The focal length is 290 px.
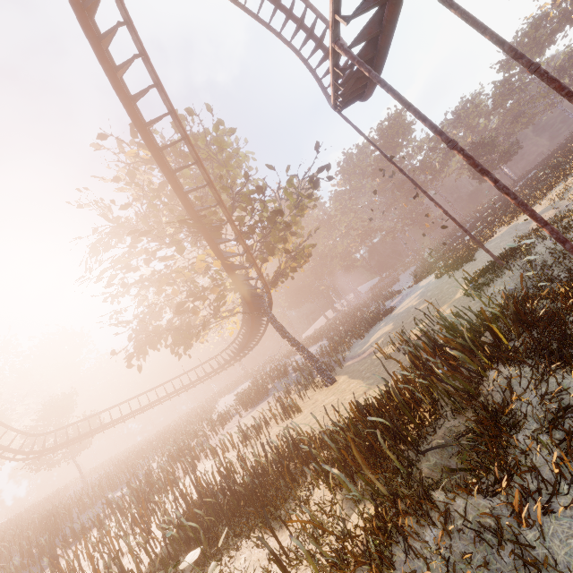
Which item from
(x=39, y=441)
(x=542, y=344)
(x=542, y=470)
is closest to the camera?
(x=542, y=470)

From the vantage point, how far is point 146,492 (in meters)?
15.6

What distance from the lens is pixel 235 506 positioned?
30.0 ft

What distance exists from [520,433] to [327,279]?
59.0m

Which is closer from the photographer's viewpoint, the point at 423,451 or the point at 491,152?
the point at 423,451

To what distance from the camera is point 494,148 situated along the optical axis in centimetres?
4175

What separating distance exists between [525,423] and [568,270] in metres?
8.09

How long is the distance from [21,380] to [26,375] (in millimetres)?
3512

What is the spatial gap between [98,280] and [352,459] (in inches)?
520

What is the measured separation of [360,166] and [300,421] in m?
77.4

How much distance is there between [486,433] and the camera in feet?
16.4

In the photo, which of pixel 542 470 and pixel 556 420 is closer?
pixel 542 470

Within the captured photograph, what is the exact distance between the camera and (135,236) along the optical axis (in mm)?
14289

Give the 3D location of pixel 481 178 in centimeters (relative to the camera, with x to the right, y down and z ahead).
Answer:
(2910, -1612, 4281)

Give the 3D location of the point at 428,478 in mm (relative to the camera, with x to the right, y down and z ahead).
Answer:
(2633, 3564, 5316)

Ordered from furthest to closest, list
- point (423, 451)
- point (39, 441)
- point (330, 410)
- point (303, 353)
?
1. point (39, 441)
2. point (303, 353)
3. point (330, 410)
4. point (423, 451)

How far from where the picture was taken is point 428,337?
10719 mm

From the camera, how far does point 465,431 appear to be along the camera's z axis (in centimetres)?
615

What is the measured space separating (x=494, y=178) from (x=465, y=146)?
6758 cm

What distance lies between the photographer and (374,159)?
201 feet

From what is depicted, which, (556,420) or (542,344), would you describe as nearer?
(556,420)

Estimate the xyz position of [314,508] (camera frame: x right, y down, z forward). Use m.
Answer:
(0.75, 5.86, 7.58)

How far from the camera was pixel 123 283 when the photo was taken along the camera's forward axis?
1477 centimetres
